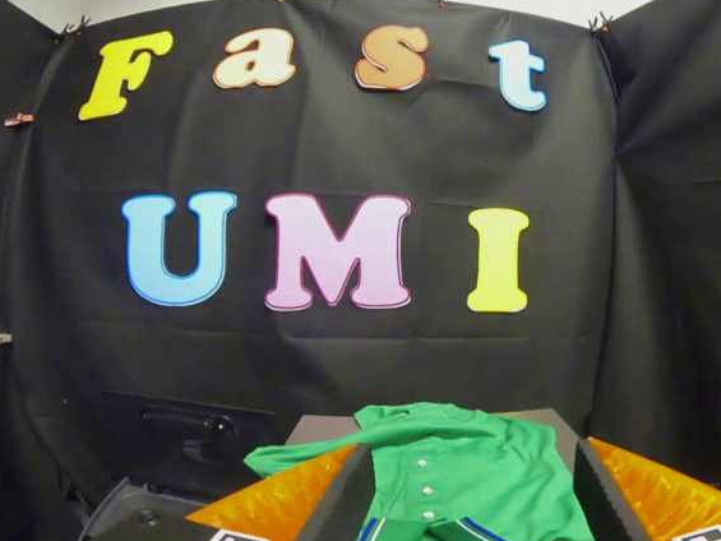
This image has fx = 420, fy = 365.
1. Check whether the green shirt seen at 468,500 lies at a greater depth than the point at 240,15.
no
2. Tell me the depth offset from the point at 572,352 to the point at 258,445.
Roughly -15.3 in.
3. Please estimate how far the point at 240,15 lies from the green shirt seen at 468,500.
About 55.5 in.
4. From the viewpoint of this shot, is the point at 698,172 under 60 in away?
yes
